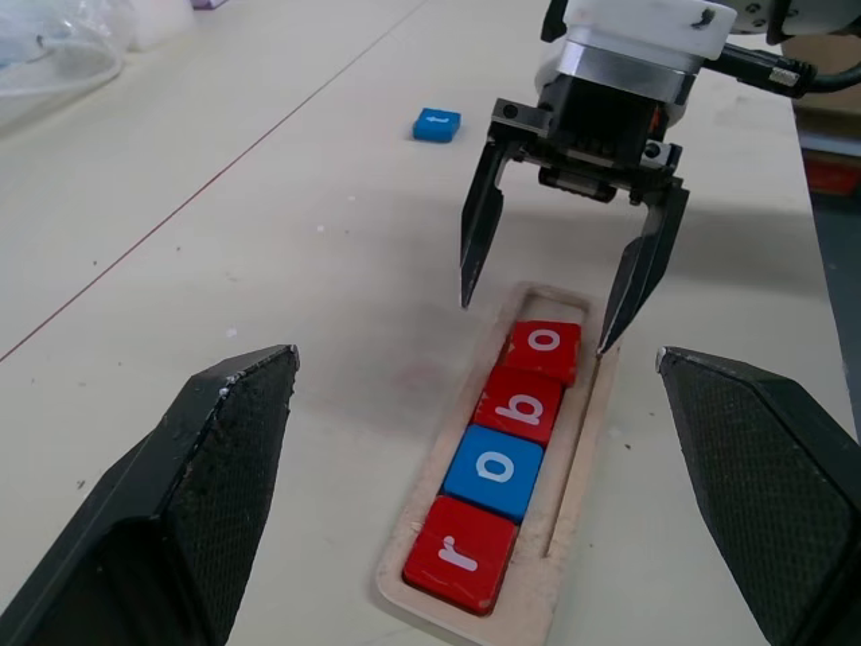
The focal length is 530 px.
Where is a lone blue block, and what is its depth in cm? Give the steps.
Pixel: (437, 124)
Edge pixels: (414, 123), (459, 129)
Span in the image = √((459 - 414)² + (129 - 123)²) = 45 px
Physical span ≈ 3.4 cm
Distance from the camera = focal length × physical span / span in the image = 530 × 3.4 / 45 = 40.0 cm
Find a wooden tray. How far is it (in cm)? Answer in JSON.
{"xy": [581, 464], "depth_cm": 20.9}
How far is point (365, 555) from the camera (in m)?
0.188
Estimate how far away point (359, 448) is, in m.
0.218
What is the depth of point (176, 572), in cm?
6.0
